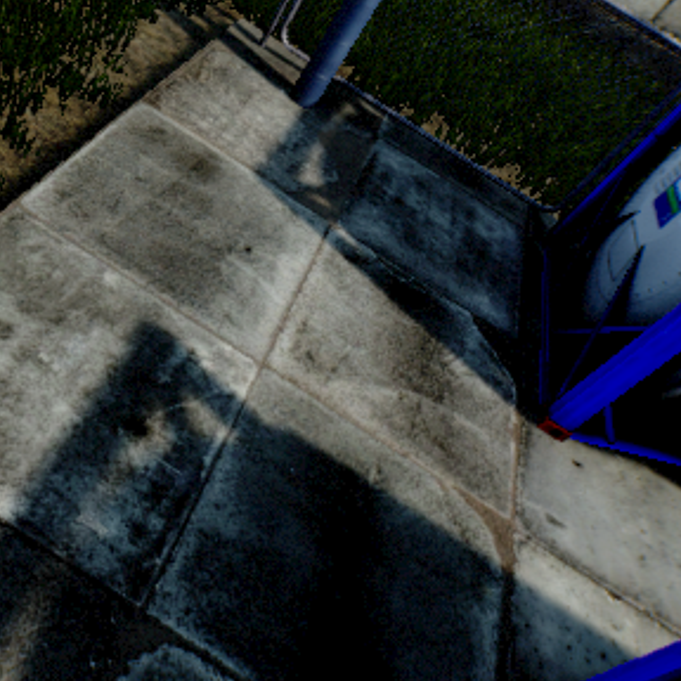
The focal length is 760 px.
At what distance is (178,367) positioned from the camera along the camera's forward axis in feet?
15.1

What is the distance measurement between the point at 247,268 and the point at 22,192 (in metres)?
1.72

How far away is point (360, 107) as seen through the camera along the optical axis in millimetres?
8343

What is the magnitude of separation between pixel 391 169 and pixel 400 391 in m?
3.01

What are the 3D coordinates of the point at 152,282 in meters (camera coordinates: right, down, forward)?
(-1.28, -0.40, 4.92)

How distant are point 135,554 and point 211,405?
110 cm

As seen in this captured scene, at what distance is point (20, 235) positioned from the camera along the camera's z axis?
452 cm

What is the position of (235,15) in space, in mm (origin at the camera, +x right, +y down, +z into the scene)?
(-1279, -3910, 8684)

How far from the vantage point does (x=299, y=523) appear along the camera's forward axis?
173 inches

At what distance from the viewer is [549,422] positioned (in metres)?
6.16

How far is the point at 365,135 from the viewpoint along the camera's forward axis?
7.95 metres

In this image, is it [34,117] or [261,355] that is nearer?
[261,355]

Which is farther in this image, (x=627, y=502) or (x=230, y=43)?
(x=230, y=43)

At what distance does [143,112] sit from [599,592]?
4.87 meters

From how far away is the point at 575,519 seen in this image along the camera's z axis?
5.77 meters

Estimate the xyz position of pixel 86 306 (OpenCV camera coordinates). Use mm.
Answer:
(-1582, -215, 4476)

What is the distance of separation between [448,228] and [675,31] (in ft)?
33.7

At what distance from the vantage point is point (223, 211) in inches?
229

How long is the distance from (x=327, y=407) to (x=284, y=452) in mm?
558

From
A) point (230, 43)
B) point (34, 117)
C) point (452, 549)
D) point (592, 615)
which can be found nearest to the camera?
point (452, 549)

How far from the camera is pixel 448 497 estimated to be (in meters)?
5.19

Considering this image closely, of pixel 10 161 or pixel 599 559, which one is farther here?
pixel 599 559

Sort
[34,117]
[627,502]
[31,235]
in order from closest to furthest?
1. [31,235]
2. [34,117]
3. [627,502]
